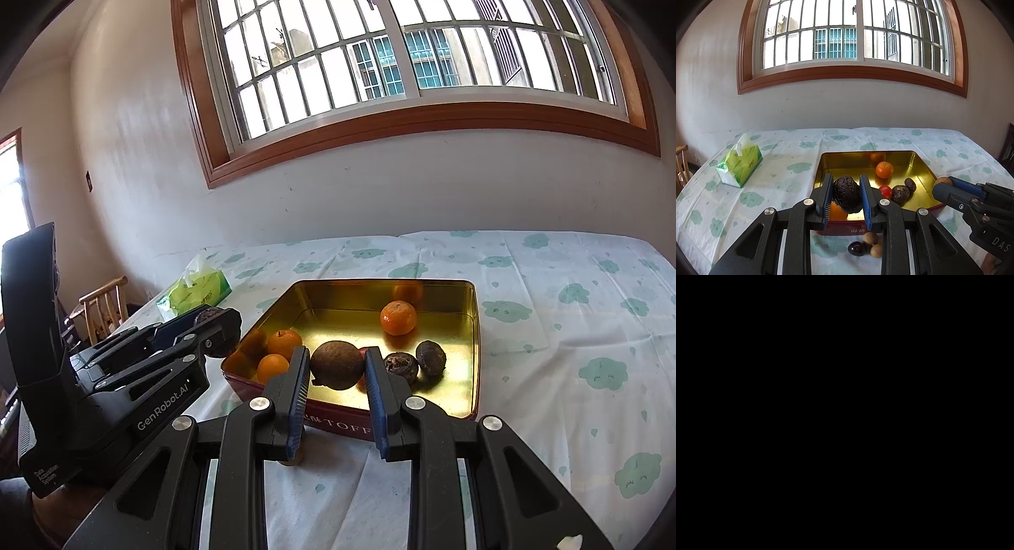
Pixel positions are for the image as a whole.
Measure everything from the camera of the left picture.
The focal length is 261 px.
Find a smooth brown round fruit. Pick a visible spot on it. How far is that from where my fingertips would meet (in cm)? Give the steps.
Where the fingertips would meet: at (339, 359), depth ≈ 12.9 cm
Smooth brown round fruit: at (337, 364), depth ≈ 11.2 cm
Ahead = object depth − fingertip depth = 11.2 − 12.9 = -1.7 cm
Right of the fingertips ≈ -0.1 cm
Down from the fingertips ≈ -0.2 cm
Total distance = √(ahead² + right² + down²) = √((-1.7)² + (-0.1)² + (-0.2)²) = 1.7 cm
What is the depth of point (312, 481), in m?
0.164
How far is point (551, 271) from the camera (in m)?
0.307
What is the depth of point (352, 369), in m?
0.113
